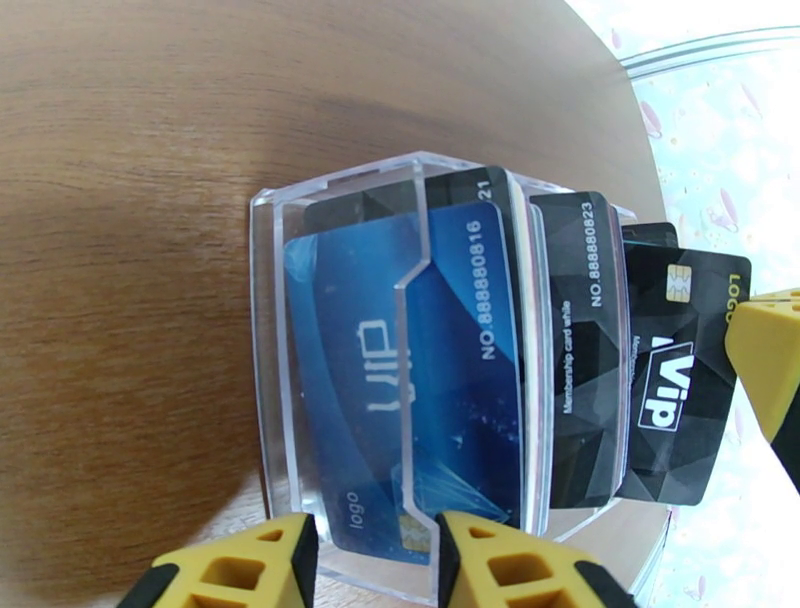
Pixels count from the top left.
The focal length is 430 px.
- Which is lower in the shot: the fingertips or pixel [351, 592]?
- Pixel [351, 592].
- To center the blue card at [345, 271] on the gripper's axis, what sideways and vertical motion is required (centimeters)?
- 1.0 cm left / 5.3 cm up.
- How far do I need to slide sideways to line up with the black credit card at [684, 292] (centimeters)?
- 8.6 cm right.
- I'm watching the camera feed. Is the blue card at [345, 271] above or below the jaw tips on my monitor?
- Above.
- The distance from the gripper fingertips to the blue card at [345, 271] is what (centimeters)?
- Approximately 5.8 cm.
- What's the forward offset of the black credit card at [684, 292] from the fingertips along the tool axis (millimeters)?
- Approximately 31 mm.
